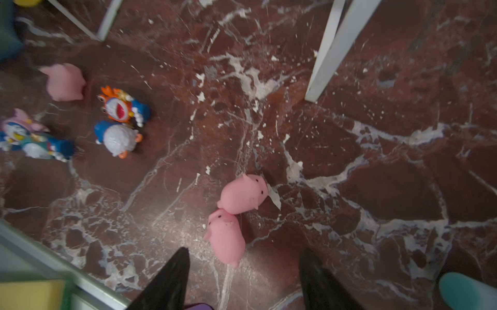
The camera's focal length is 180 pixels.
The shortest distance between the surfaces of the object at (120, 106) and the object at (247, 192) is 12 centimeters.
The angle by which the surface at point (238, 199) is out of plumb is 79°.
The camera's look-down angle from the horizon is 80°.
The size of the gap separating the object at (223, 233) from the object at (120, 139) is 11 centimeters.
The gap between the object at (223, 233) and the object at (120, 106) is 12 centimeters.
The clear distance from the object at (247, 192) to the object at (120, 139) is 11 centimeters.
